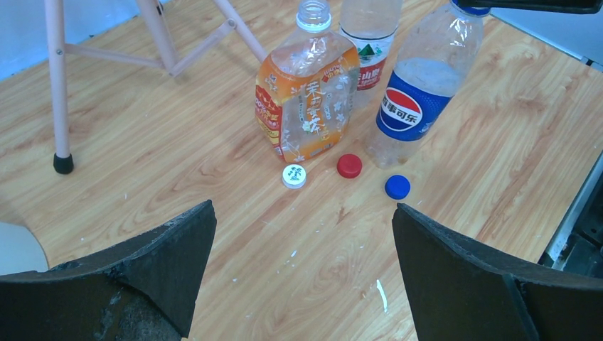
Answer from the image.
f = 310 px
Question: Which object is physically narrower, the blue Pepsi label or the red cap seen at (x=350, y=163)?
Answer: the red cap

Question: Tell me whether the blue cap seen at (x=398, y=184) has to head closer to the camera or farther from the camera to reach the Pepsi bottle.
Answer: closer

Question: Is the white cap seen at (x=294, y=172) found to the left or right of the blue cap seen at (x=398, y=184) in this wrist-cam image?
Answer: left

Question: Along the camera's depth axis, is the Pepsi bottle closer or farther than the white cap seen at (x=294, y=172)?
Answer: closer

Question: Compared with 0.04 m, is the blue cap seen at (x=398, y=184) narrower?
Answer: yep

